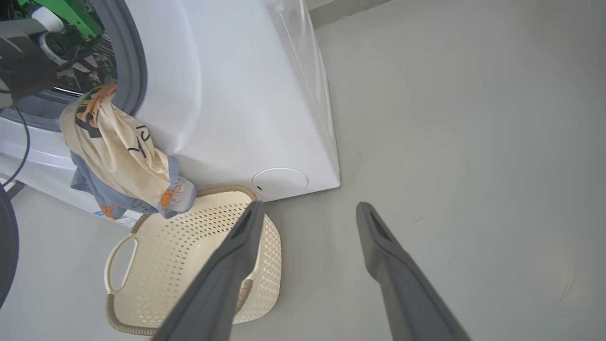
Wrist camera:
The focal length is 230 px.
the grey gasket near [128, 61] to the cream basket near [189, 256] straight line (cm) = 39.3
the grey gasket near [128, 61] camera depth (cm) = 25.3
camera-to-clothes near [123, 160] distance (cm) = 31.6
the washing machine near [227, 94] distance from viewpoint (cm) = 27.8
